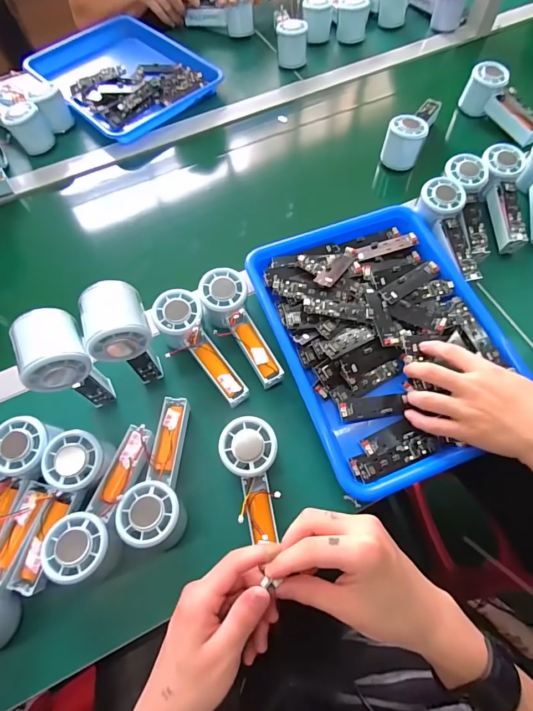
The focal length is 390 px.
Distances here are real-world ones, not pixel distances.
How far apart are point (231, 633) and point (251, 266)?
0.39 meters

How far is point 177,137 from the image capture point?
27.59 inches

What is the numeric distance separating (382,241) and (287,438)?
29.7 cm

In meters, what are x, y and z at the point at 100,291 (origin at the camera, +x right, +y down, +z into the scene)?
(-0.156, -0.060, 0.365)

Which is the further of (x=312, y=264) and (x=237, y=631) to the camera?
(x=312, y=264)

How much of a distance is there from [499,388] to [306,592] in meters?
0.25

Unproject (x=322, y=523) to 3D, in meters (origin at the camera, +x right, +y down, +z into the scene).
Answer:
(0.043, 0.130, 0.302)

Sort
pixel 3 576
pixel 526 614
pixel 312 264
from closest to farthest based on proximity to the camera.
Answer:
1. pixel 3 576
2. pixel 312 264
3. pixel 526 614

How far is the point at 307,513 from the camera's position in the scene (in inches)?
12.20

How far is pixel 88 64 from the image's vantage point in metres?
0.80

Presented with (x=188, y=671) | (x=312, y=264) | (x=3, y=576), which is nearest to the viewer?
(x=188, y=671)

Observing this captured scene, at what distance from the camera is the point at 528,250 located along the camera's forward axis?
0.57m

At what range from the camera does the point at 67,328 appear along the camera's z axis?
1.224ft

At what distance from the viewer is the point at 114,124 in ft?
2.25

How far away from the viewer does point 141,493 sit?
1.224 ft

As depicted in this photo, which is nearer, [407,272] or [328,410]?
[328,410]

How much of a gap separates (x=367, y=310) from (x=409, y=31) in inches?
29.42

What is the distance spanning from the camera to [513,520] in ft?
2.24

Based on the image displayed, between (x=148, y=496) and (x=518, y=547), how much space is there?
2.160 ft

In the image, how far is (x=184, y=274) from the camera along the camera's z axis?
1.857 ft

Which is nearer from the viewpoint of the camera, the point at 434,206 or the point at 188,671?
the point at 188,671

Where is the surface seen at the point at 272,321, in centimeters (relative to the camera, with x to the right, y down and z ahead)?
(0.8, -4.2, 47.2)

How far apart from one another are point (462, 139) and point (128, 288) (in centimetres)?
69.6
